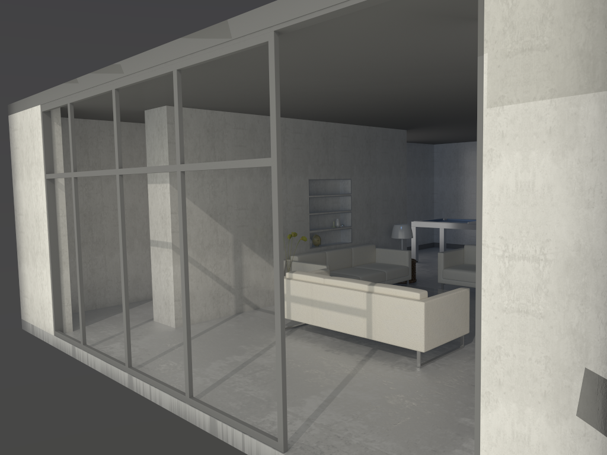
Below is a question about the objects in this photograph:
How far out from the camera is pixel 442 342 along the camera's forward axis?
185 inches

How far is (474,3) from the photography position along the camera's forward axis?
2.63m

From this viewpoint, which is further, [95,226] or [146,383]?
[95,226]

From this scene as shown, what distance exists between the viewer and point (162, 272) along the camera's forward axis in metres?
6.11

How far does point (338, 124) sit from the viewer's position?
779 centimetres

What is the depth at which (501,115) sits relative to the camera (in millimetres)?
2060

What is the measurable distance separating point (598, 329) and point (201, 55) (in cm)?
278

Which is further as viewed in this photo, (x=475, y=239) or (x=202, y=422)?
(x=475, y=239)

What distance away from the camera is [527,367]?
2.06 metres

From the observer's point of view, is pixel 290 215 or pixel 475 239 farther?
pixel 475 239

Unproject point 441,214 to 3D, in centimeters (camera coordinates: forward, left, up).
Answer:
(1271, -335, 32)

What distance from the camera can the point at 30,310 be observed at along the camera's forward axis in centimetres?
628

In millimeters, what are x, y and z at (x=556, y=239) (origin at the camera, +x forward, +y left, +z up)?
(1945, -938, -43)

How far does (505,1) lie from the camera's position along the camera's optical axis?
2017mm

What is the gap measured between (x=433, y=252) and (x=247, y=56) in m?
9.19

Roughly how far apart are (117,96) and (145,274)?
3643 mm

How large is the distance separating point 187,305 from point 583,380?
268 centimetres

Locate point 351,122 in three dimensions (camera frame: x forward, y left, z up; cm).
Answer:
(772, -71, 154)

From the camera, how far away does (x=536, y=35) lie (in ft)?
6.38

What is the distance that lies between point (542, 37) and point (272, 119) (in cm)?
152

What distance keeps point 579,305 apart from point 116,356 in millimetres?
4295

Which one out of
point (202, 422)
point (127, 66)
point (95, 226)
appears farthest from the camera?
point (95, 226)

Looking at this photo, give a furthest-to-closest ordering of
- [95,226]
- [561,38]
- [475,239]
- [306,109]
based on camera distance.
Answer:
[475,239]
[95,226]
[306,109]
[561,38]
